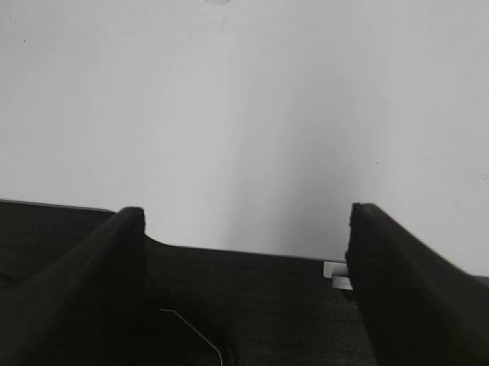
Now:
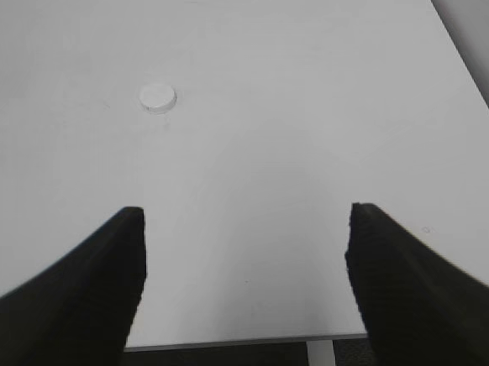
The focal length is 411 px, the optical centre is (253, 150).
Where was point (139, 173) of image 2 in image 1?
[193, 74]
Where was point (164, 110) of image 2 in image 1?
[222, 1]
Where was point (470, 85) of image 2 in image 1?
out of view
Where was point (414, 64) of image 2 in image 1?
out of view
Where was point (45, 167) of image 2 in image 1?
[99, 55]
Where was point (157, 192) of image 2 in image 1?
[210, 98]
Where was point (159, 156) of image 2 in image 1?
[214, 58]
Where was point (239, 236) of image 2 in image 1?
[289, 156]
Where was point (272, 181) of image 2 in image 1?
[330, 102]
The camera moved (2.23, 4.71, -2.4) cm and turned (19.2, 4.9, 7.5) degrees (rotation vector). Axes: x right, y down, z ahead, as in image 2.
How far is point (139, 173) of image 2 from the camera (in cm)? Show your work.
In image 1: (193, 74)
Lens distortion: small
Corrected for the turn = (193, 74) rotated by (-19.2, -4.9, -7.5) degrees = (156, 224)
Disparity in y = 224 - 173 = 51 px
Pixels from centre = 224 - 150 = 74 px
Depth = (focal length × move down - pixels from centre × move ahead) / disparity = (411 × 4.71 - 74 × (-2.4)) / 51 = (1935.81 - (-177.6)) / 51 = 2113.41 / 51 = 41.4 cm
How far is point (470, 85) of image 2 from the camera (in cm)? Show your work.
In image 1: out of view, so can't triangulate
Estimated depth ≈ 48.9 cm
